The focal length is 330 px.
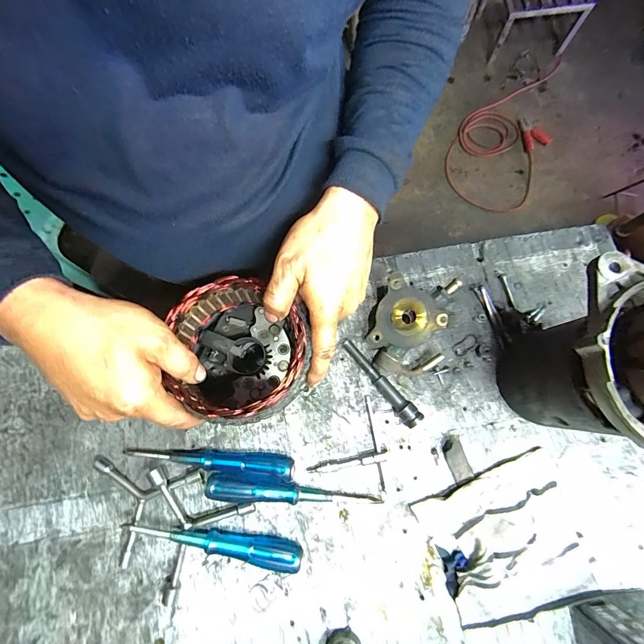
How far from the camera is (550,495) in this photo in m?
0.380

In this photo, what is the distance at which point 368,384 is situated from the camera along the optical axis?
0.418m

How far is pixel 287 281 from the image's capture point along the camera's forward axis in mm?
273

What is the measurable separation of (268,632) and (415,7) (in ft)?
1.997

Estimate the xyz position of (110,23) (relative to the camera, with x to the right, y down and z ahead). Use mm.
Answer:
(-108, -152, 171)

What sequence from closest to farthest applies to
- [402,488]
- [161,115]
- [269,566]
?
[161,115] → [269,566] → [402,488]

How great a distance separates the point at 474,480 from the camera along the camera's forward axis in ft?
1.250

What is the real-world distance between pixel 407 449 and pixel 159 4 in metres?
0.429

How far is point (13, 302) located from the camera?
219mm

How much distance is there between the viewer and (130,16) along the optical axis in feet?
0.554

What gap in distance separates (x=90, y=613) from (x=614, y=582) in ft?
1.887

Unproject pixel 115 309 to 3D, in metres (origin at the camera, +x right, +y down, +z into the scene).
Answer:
(-0.151, -0.009, 0.245)

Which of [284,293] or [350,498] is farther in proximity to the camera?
[350,498]

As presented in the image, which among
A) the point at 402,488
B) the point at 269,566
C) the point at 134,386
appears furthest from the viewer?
the point at 402,488

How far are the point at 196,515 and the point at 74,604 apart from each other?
0.519ft

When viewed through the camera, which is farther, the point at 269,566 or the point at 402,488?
the point at 402,488

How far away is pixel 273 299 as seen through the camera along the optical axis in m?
0.278

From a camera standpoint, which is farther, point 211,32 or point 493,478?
point 493,478

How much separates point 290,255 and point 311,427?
0.748 feet

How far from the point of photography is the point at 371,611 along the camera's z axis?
1.197 feet

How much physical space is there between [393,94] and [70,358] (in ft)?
1.055

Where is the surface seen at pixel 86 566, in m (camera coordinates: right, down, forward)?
(-0.266, 0.277, 0.379)

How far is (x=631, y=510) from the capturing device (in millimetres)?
381
